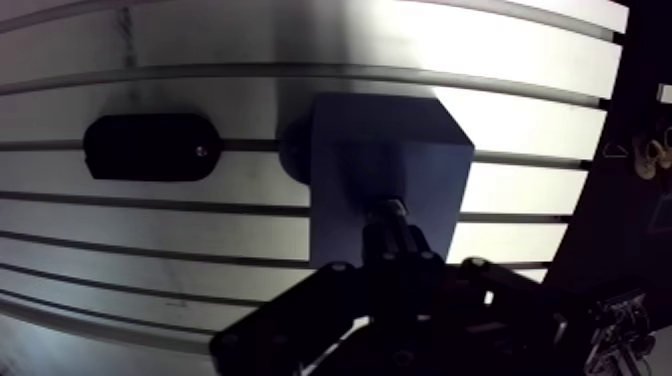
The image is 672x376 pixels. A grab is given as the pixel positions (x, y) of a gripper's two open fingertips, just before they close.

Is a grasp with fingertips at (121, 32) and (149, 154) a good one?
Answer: No

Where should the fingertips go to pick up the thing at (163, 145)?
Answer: [[145, 85], [153, 198]]

